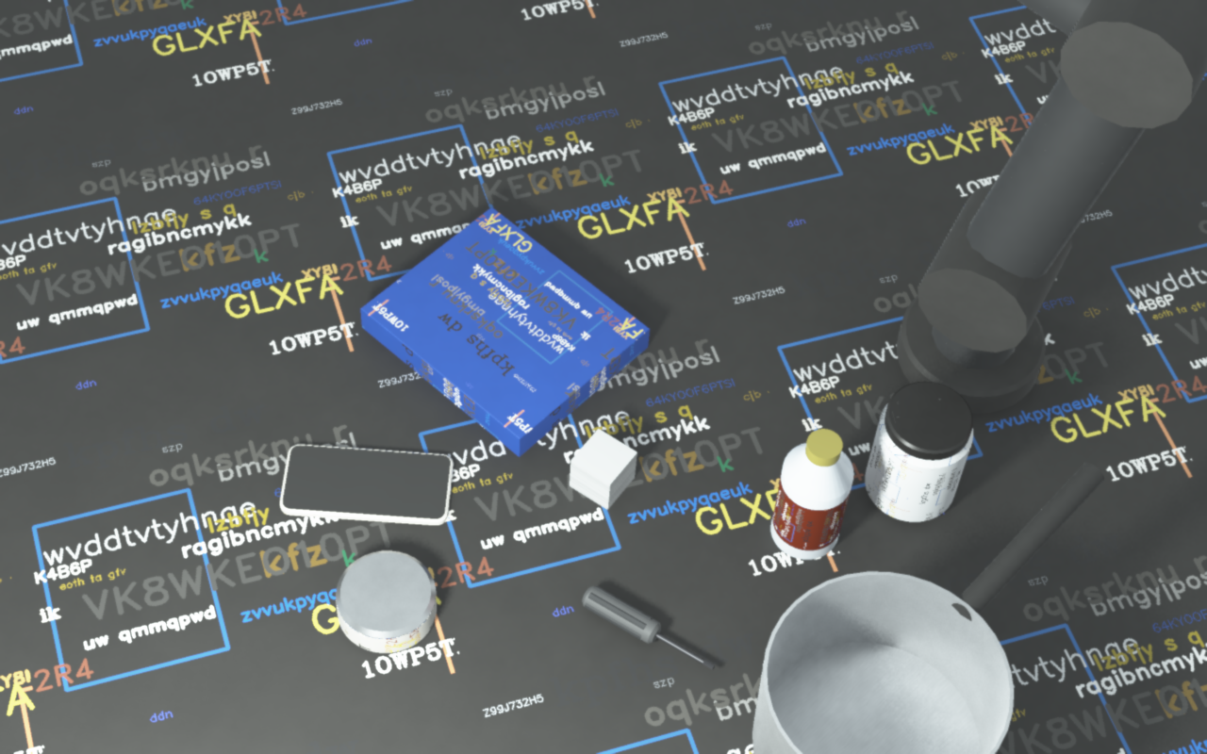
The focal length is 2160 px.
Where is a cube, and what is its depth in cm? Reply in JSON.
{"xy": [603, 468], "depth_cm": 191.1}
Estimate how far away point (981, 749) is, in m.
1.81
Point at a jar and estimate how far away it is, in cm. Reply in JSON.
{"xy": [919, 451], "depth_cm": 185.2}
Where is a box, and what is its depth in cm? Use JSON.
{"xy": [504, 330], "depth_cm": 200.7}
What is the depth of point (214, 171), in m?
2.14
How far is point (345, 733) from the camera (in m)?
1.80
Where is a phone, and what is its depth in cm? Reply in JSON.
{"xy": [367, 484], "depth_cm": 193.1}
